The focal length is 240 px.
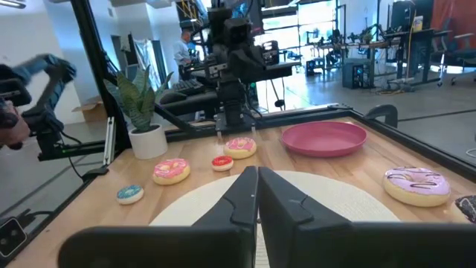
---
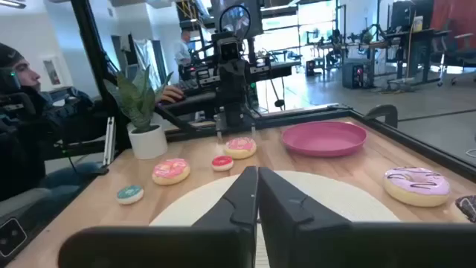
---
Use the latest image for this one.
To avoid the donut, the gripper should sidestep left.
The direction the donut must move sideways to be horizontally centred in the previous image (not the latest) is left.
